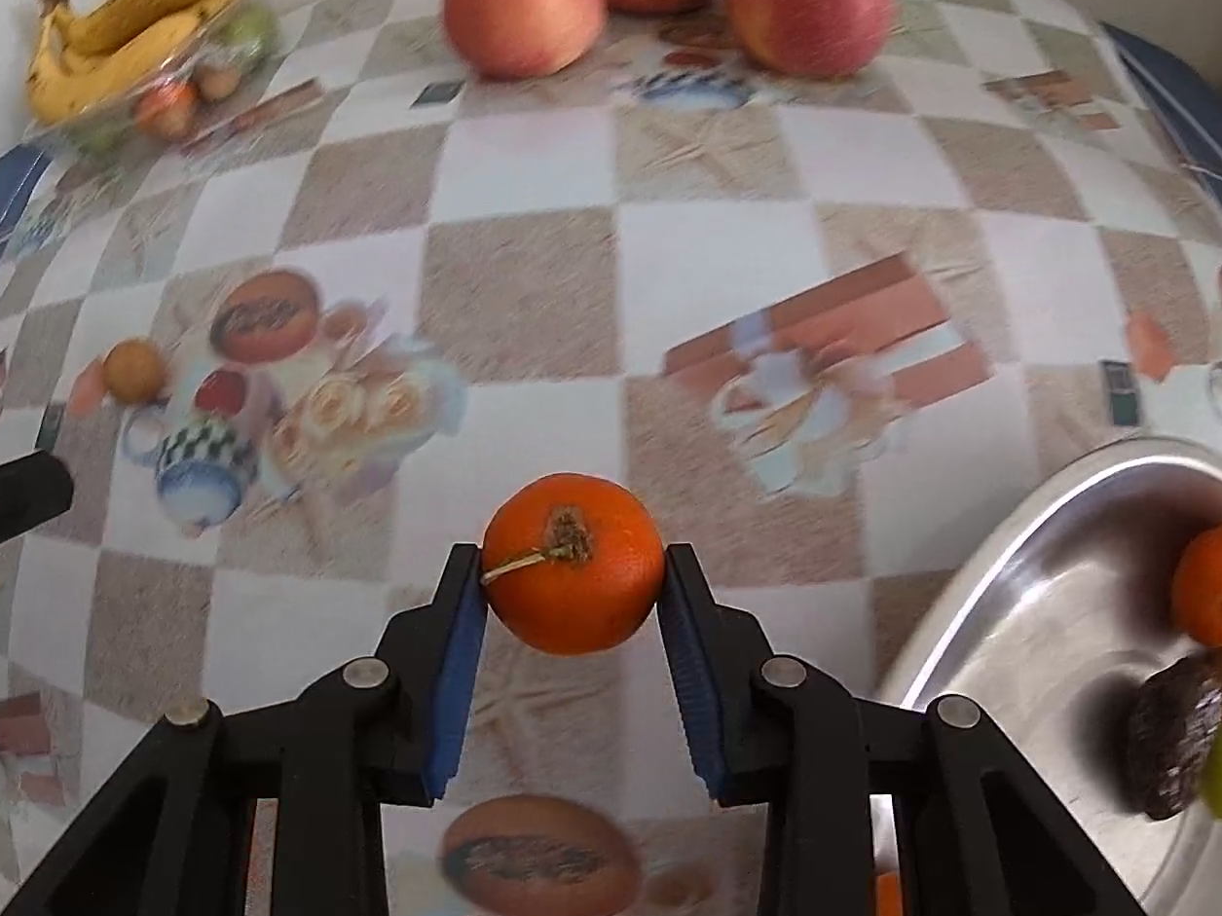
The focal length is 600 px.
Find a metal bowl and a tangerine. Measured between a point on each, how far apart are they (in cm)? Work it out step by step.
Metal bowl: at (1047, 548), depth ≈ 12.1 cm
Tangerine: at (574, 579), depth ≈ 10.3 cm
Gap across the image ≈ 13.0 cm
Depth gap = 12.1 − 10.3 = 1.8 cm
Straight-line distance = √(gap across the image² + depth gap²) = √(13.0² + 1.8²) = 13.1 cm
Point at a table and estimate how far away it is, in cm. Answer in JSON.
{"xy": [531, 285], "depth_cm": 19.2}
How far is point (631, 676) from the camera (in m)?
0.145
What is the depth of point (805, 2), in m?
0.188
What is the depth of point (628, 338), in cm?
18.1
